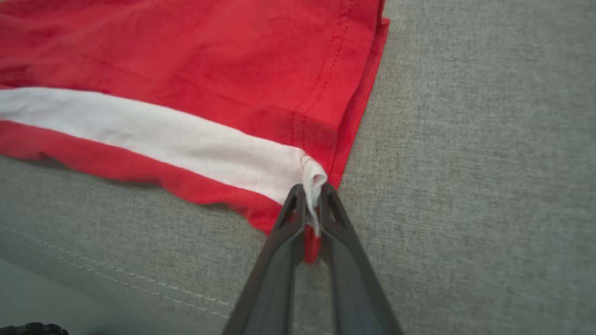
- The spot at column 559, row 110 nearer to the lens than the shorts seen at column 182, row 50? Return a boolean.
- true
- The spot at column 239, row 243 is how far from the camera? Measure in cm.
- Somewhere near 10.0 cm.
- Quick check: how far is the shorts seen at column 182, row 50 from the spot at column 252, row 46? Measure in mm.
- Approximately 43 mm.
